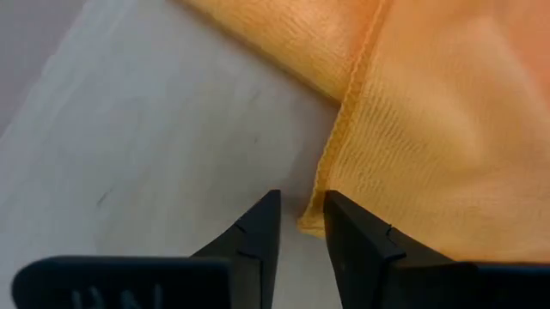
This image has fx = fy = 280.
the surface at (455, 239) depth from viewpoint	5 in
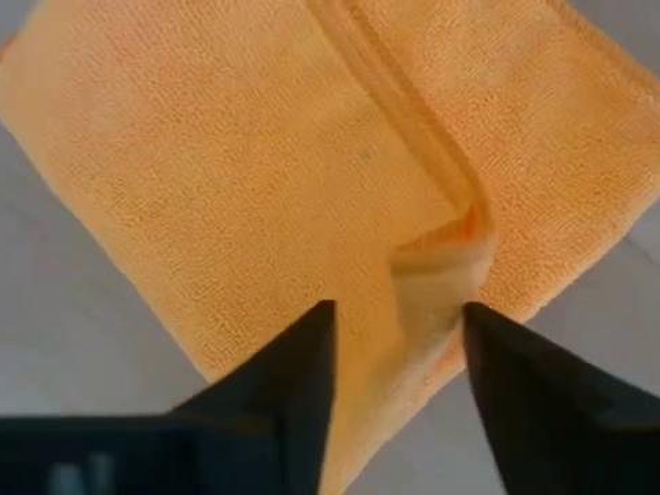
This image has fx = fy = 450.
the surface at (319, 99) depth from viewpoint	6 in
